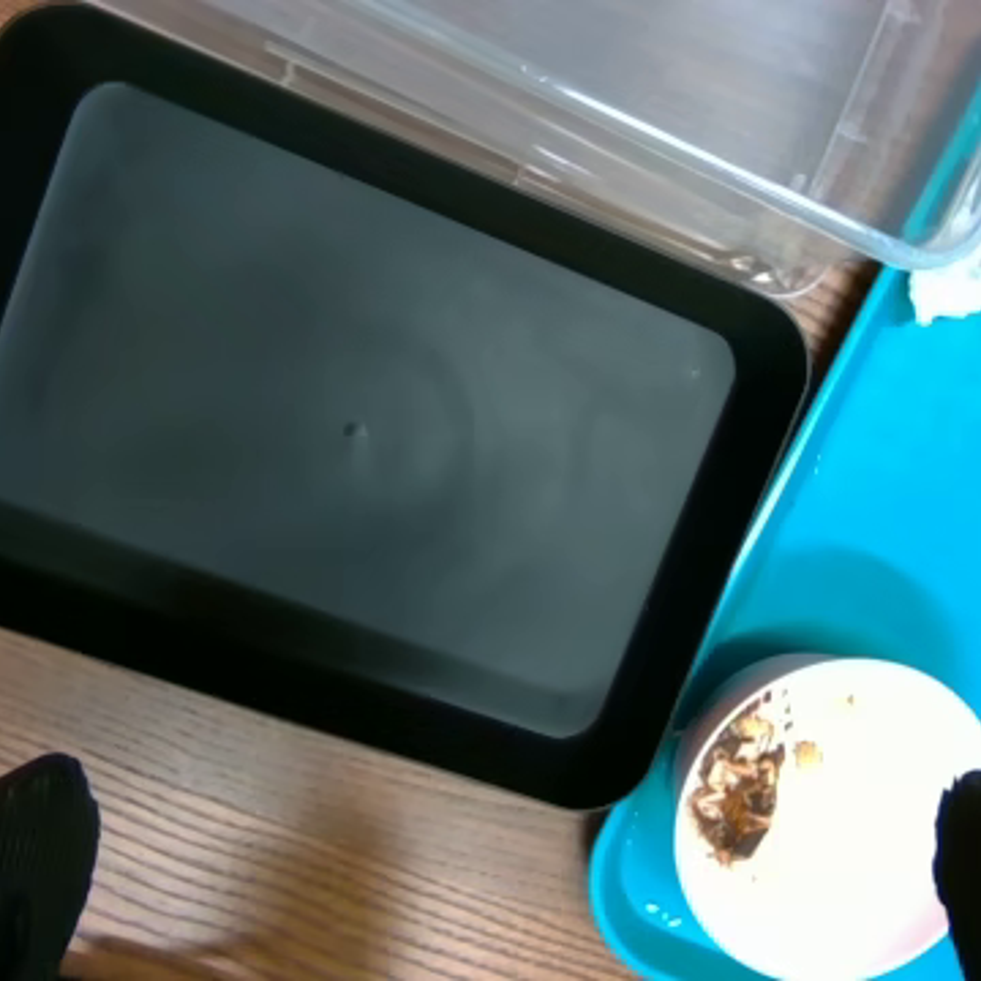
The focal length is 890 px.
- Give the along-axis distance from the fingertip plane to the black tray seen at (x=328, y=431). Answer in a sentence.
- For the fingertips to be even with the black tray seen at (x=328, y=431), the arm must advance 22.3 cm.
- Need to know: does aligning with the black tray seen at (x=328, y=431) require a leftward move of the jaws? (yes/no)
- Yes
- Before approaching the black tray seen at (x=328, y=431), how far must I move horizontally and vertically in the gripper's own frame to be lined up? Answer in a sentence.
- To center the black tray seen at (x=328, y=431) on the tool axis, the gripper moves 6.9 cm left and 4.7 cm down.
